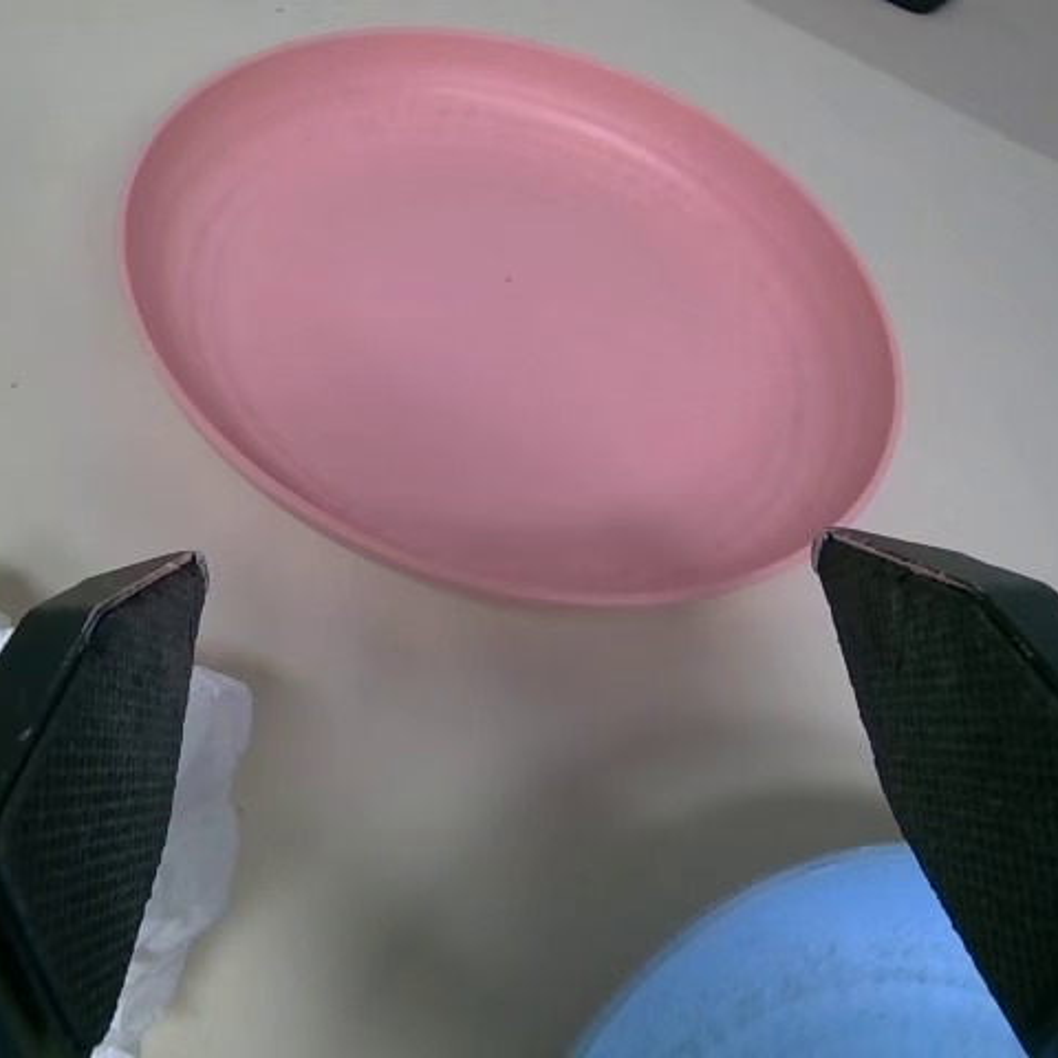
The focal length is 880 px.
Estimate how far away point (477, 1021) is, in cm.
14.2
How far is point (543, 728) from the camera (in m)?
0.174
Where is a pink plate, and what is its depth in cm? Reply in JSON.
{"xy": [512, 309], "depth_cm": 24.2}
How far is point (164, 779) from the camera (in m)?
0.087
